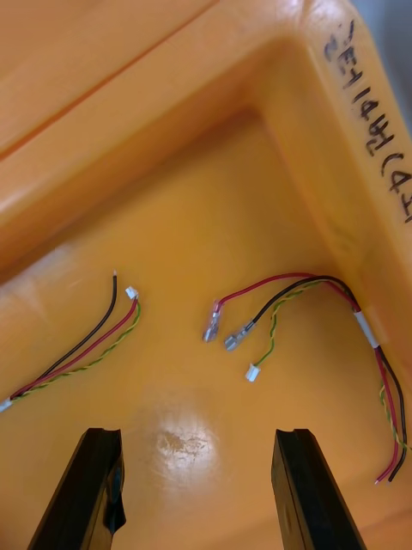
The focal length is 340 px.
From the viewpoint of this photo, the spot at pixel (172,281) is 177 mm away.
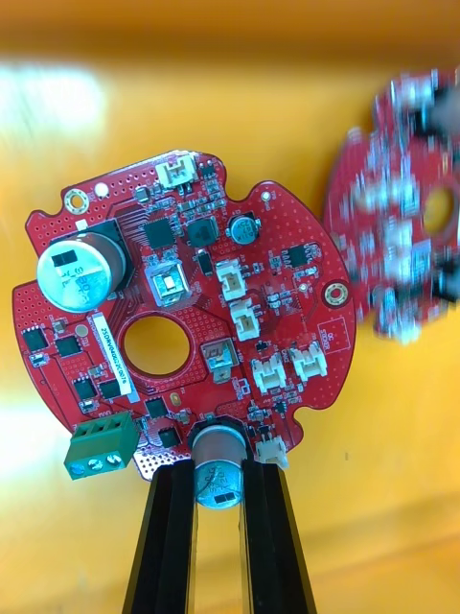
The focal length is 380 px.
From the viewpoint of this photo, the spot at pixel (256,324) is 109 mm away.
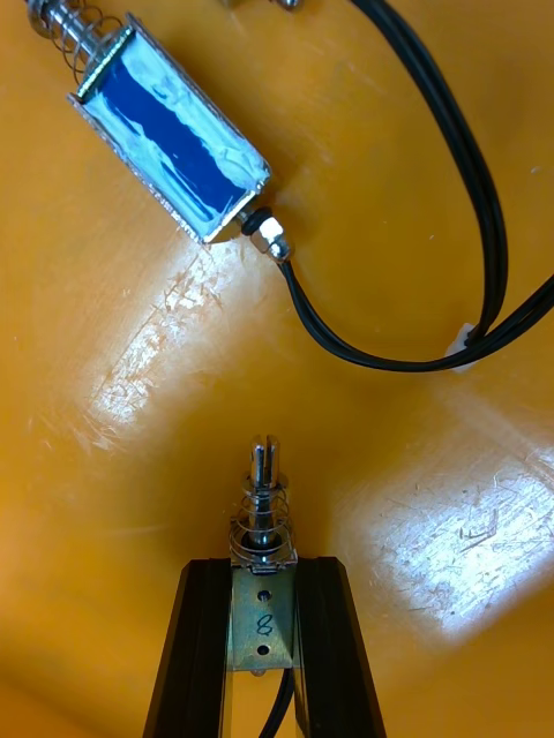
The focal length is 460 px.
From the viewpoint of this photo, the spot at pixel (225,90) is 76 mm away.
